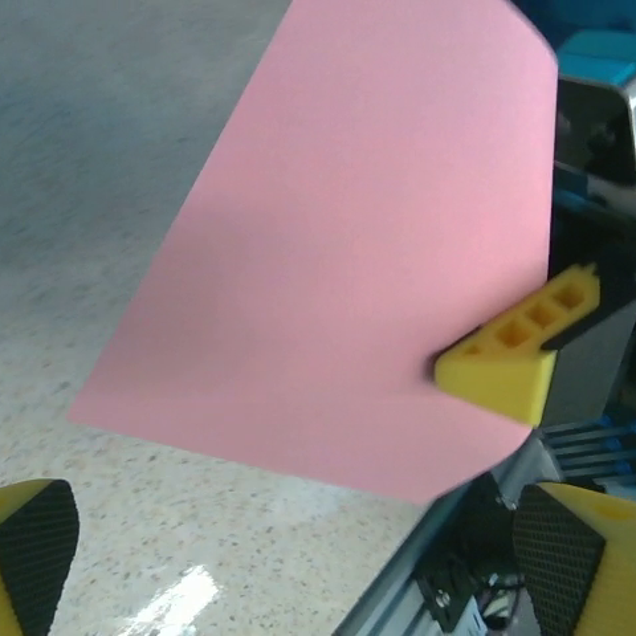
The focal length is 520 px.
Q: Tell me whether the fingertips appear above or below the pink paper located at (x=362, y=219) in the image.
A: below
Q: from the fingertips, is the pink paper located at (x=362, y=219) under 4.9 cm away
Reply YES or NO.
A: NO
